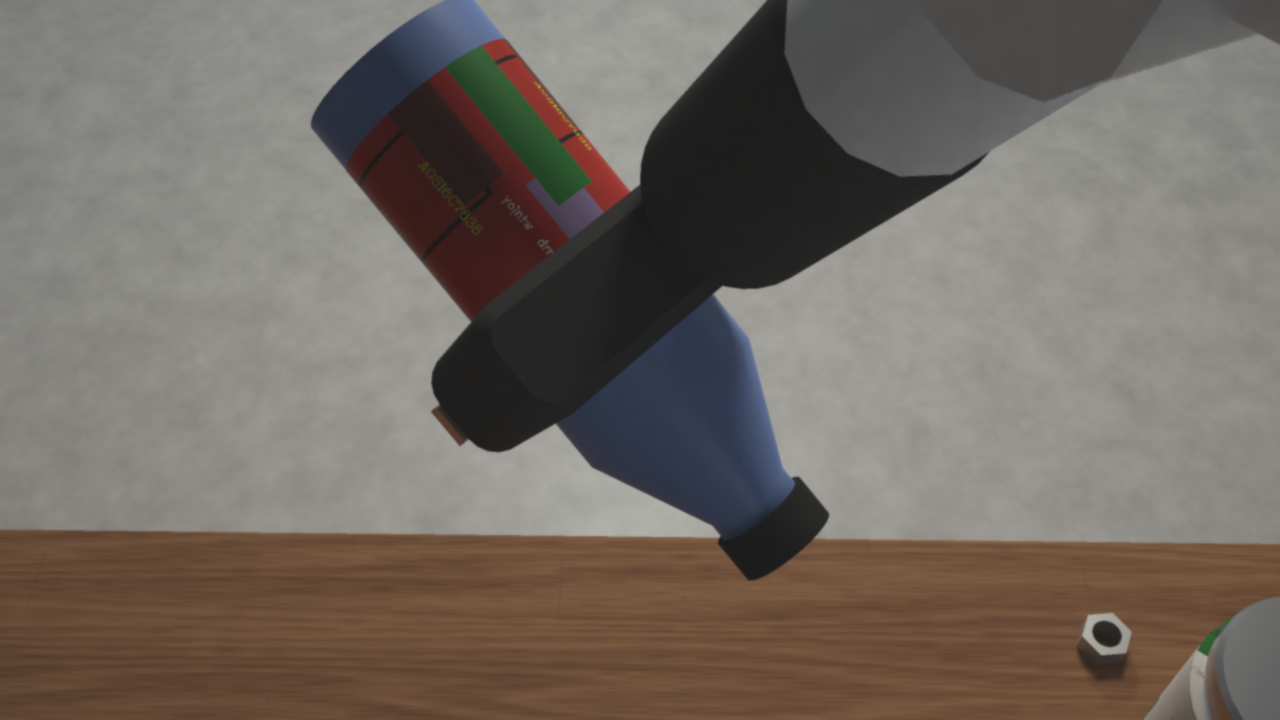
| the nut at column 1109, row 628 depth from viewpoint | 58.6 cm. |
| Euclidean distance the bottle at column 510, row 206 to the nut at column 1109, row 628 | 38.2 cm. |
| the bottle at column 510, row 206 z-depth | 33.8 cm. |
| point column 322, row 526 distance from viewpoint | 161.3 cm. |
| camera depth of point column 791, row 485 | 36.6 cm. |
